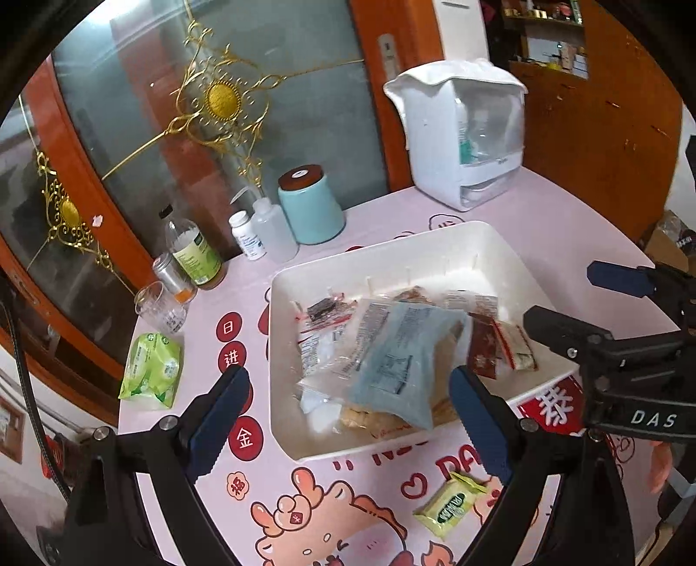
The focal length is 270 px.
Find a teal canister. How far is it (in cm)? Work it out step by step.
Pixel: (312, 211)
Opposite edges: (286, 216), (332, 194)
Span in pixels = sqrt((332 - 286)^2 + (216 - 194)^2) = 51 px
True span: about 9.3 cm
Distance = focal length * true span / span in pixels = 270 * 9.3 / 51 = 49.2 cm
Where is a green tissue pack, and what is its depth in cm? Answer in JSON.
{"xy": [153, 366], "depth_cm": 35.7}
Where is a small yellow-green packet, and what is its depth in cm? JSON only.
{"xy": [460, 492], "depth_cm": 19.3}
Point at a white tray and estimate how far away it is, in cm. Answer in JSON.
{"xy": [467, 256], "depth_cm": 37.6}
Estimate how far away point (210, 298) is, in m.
0.491
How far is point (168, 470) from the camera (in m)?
0.048
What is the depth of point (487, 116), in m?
0.368
